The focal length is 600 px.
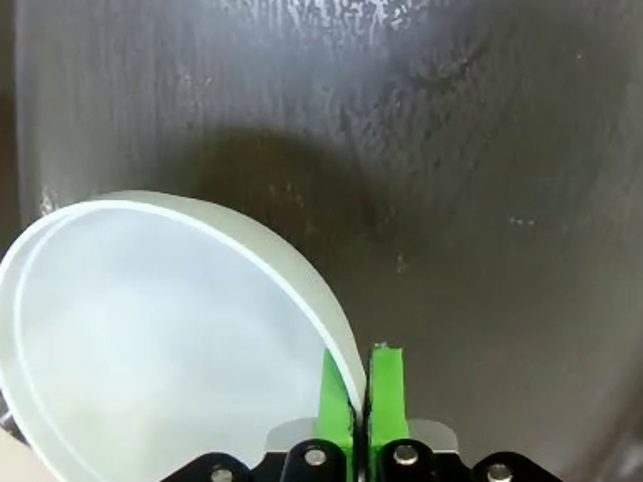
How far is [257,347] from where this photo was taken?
0.538ft

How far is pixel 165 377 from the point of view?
0.173 metres

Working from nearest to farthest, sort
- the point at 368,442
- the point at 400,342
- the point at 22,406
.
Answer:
the point at 368,442, the point at 22,406, the point at 400,342

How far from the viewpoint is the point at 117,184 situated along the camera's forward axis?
0.652ft

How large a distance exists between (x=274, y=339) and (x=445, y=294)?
0.066 m

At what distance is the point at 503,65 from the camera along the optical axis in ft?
0.524

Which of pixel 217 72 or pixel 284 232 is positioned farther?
pixel 284 232

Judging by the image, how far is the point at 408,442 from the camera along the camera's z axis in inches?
4.27

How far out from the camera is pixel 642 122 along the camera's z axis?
16.0 centimetres

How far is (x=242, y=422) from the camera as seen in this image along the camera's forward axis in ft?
0.566

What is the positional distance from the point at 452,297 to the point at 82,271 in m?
0.117

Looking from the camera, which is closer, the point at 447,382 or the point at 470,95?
the point at 470,95

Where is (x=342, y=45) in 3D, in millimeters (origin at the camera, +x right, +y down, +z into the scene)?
(6, -55, 165)

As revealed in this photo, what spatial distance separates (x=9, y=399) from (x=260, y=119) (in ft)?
0.372

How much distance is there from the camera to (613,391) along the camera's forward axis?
0.207 meters

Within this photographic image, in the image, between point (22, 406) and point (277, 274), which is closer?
point (277, 274)

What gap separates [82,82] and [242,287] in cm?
9.0

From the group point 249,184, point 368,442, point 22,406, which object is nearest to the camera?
point 368,442

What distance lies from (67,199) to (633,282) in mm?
200

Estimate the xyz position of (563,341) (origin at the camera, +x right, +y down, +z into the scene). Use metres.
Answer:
(0.085, 0.036, 0.200)

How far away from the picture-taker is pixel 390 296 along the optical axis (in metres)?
0.201

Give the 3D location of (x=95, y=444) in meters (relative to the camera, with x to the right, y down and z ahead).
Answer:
(-0.071, 0.064, 0.173)

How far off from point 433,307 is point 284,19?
0.105 meters
